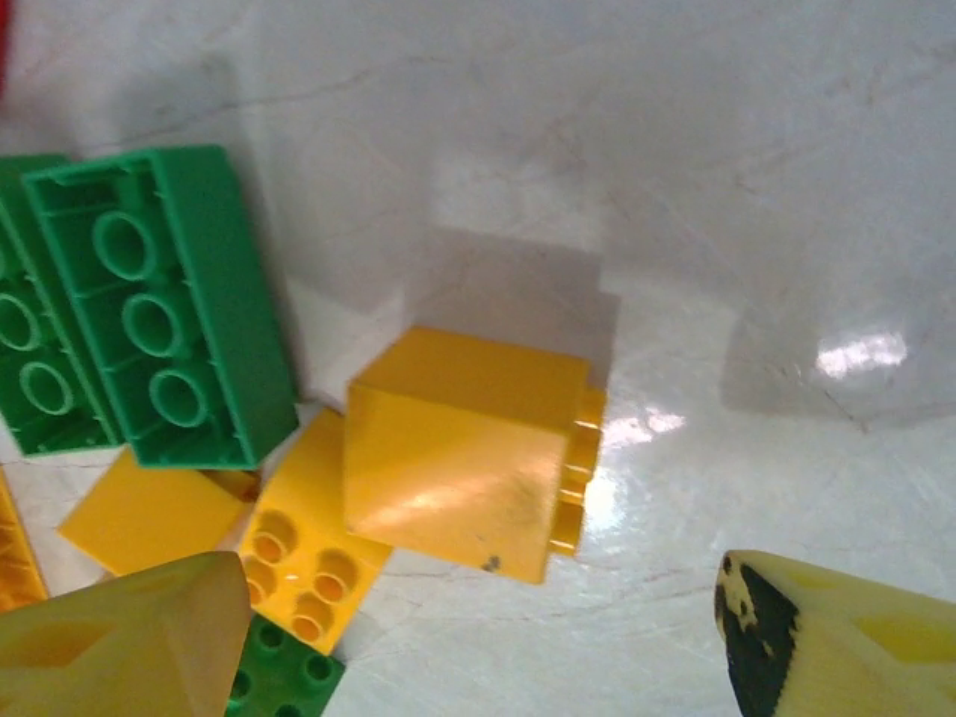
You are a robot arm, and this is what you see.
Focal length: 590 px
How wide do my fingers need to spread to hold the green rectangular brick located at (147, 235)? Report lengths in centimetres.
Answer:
3.7 centimetres, roughly.
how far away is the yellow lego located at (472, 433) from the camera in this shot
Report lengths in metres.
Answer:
I'd say 0.095 metres.
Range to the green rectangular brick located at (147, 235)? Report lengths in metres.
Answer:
Its depth is about 0.109 metres.
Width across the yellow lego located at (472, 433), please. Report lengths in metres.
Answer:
Approximately 0.042 metres.
